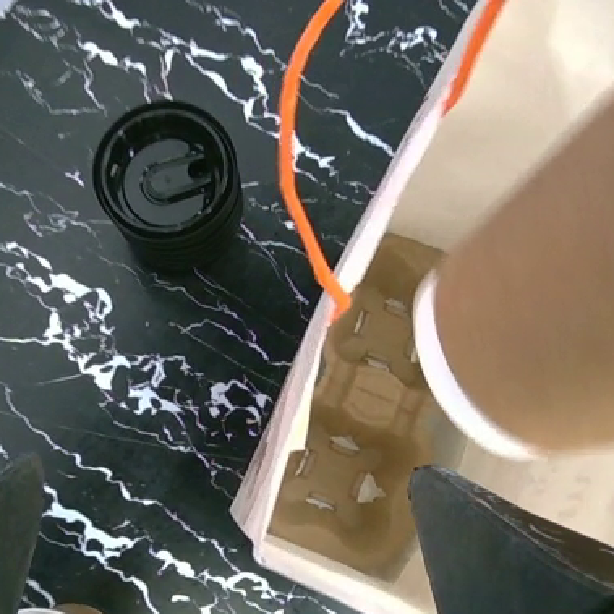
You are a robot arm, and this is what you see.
Suppose I rotate this shot 90° counterclockwise to make it portrait. Will the brown pulp insert sit lower or higher in the frame than the black lid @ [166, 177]?
higher
To wedge a folded napkin into the gap between the black lid and the brown pulp insert, which side of the black lid should it go against, from the camera's view: left or right?
right
